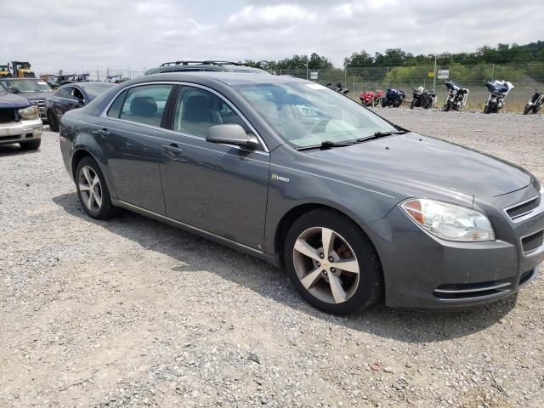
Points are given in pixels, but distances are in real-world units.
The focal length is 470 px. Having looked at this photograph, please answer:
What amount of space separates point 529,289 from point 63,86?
14.0 m

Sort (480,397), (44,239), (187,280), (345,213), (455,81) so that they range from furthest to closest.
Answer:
(455,81) > (44,239) > (187,280) > (345,213) > (480,397)

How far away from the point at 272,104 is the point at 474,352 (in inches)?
93.5

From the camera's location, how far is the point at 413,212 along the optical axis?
2.88 m

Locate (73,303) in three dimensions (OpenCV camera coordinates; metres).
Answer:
(-1.49, 0.74, 3.56)

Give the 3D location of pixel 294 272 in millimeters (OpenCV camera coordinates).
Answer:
(166, 504, 3490)

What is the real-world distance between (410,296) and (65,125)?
4.56m

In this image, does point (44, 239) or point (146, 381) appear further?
point (44, 239)

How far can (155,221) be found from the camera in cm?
542

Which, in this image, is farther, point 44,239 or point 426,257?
point 44,239

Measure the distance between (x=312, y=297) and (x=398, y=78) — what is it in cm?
2519

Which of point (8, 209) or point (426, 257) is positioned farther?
point (8, 209)

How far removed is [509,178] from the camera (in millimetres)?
3334

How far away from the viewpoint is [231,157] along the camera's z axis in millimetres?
3775

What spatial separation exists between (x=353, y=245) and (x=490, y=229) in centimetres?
83

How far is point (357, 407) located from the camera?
2.49 m

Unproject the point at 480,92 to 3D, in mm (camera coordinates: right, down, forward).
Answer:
(9925, -5316, 22531)

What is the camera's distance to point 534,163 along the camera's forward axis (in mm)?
8133

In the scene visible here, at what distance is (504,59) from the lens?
21.8m

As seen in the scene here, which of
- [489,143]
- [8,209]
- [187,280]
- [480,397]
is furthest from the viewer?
[489,143]

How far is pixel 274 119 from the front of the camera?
148 inches

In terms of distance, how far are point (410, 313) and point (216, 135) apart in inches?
76.0

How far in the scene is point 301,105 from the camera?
4082 millimetres
